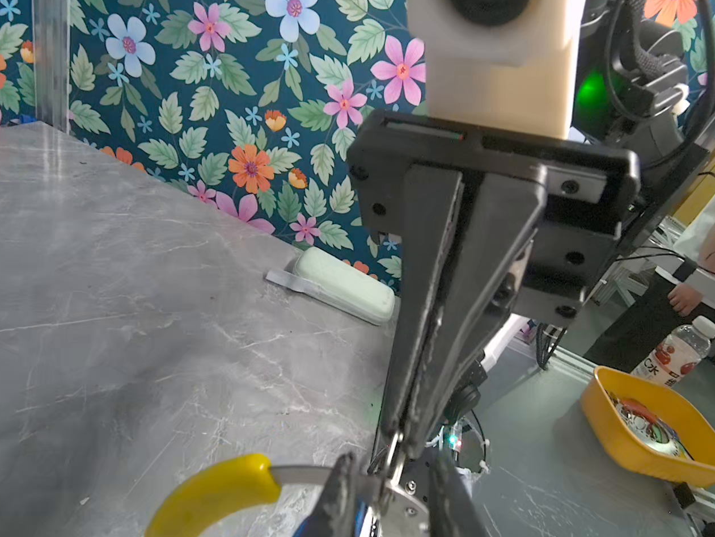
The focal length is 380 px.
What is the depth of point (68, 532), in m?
0.291
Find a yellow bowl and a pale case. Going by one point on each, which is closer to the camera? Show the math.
Yellow bowl: pixel (656, 430), depth: about 69.1 cm
Pale case: pixel (345, 284), depth: about 61.2 cm
Comparison: 61.2 < 69.1
Closer to the camera: pale case
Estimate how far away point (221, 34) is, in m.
0.623
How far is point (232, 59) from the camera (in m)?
0.638
